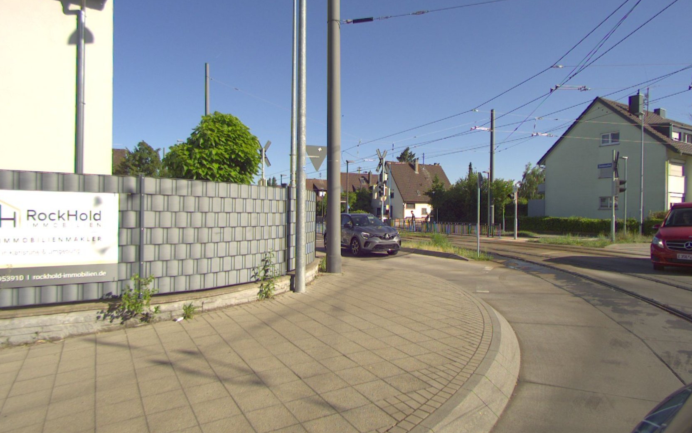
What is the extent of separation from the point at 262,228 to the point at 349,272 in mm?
3216

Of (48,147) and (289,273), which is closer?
(289,273)

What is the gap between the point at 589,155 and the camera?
3926 centimetres

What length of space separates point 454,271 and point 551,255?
590cm

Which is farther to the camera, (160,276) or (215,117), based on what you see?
(215,117)

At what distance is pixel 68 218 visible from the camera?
14.8 ft

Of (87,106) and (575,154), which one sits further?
(575,154)

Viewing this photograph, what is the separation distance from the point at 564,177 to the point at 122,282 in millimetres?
43779

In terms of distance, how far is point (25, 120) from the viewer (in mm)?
8680

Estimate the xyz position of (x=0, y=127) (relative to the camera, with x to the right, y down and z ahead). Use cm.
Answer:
(-743, -184, 846)

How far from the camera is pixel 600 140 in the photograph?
38506 mm

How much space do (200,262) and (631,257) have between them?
49.4ft

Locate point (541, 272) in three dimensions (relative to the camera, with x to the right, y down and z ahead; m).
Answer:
(5.07, 1.39, 11.04)

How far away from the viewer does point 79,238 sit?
4.52m

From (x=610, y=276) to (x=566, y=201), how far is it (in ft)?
113

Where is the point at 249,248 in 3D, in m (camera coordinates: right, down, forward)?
(-1.44, 0.46, 6.04)

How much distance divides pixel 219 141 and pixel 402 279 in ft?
15.3

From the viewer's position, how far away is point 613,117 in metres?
37.6

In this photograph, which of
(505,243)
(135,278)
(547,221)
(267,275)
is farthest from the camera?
(547,221)

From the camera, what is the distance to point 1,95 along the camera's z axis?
27.7 feet

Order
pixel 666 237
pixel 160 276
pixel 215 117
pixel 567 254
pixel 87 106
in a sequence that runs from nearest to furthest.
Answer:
pixel 160 276 < pixel 215 117 < pixel 87 106 < pixel 666 237 < pixel 567 254

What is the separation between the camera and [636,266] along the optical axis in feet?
39.2

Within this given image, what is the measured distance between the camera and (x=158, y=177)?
197 inches
